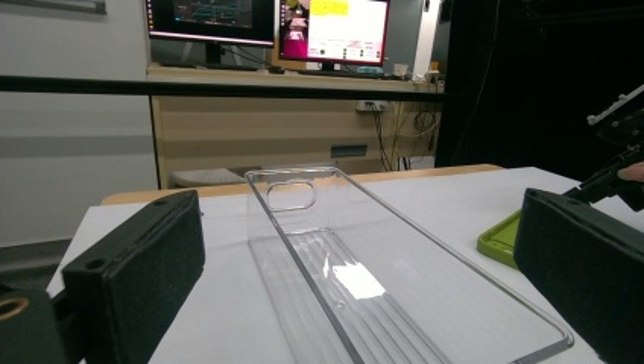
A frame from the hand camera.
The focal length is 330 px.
- what depth is the spot at [594, 199] at
In centimeters, please. Use a full sentence.
- Seen from the camera, the spot at [594, 199] lies at a depth of 37.1 centimeters.
- How far off is the spot at [258, 323] from whoever took this picture, in centimeters? Use a full sentence.
- In this image, the depth of the spot at [258, 323] is roughly 24.1 centimeters.
- checking depth order, the spot at [301, 132] or the spot at [340, 223] nearer the camera? Use a full sentence.
- The nearer to the camera, of the spot at [301, 132] and the spot at [340, 223], is the spot at [340, 223].
- How far is the spot at [416, 29] located from the spot at [533, 314], in centimeters? Use a full sentence.
- The spot at [416, 29] and the spot at [533, 314] are 365.4 centimeters apart.
- What depth does the camera see the spot at [298, 141] at, in centimeters? Use a full sentence.
- In camera coordinates, the spot at [298, 141] has a depth of 160.0 centimeters.
